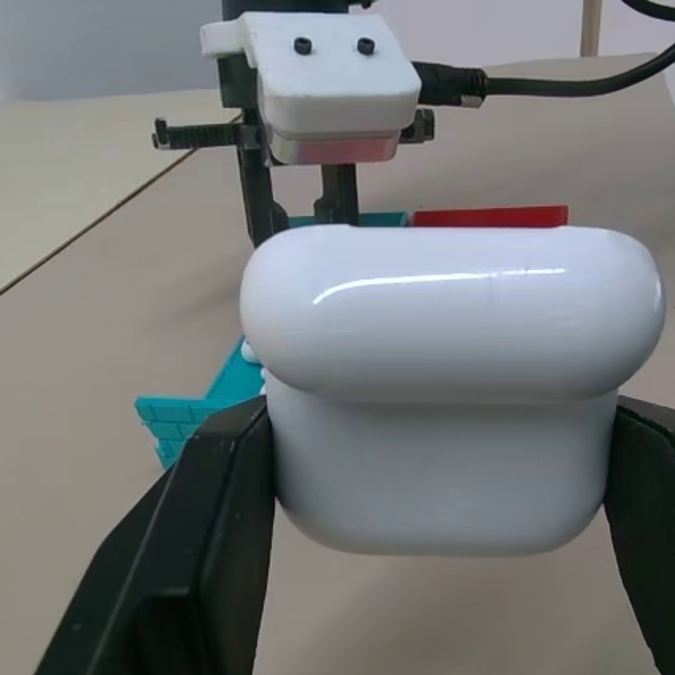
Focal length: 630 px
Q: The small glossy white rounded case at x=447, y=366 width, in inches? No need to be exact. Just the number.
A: 2
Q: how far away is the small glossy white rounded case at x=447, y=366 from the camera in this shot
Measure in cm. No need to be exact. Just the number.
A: 7
